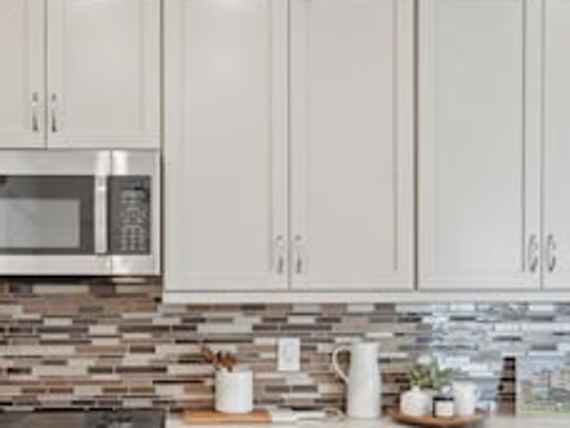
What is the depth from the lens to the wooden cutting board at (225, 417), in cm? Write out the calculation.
Edge pixels: (180, 416), (271, 416)
True size across the view: about 31.0 cm
Size in pixels = 271 - 180 = 91 px
Focal length: about 880 px
Distance from the camera = focal length * true size / size in pixels = 880 * 31.0 / 91 = 299.8 cm
